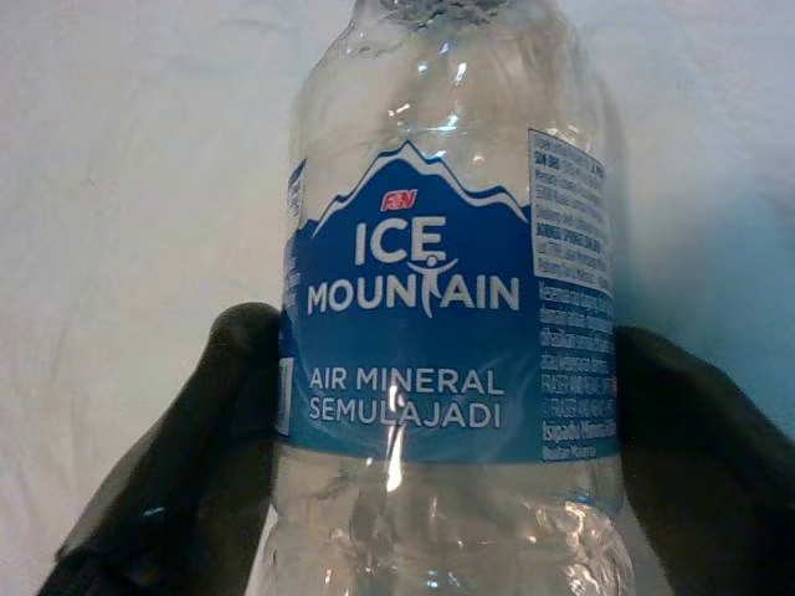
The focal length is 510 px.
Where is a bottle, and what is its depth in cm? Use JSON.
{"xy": [449, 465], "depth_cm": 6.8}
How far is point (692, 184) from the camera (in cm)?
9.9
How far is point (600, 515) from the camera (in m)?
0.073
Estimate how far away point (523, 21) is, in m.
0.085
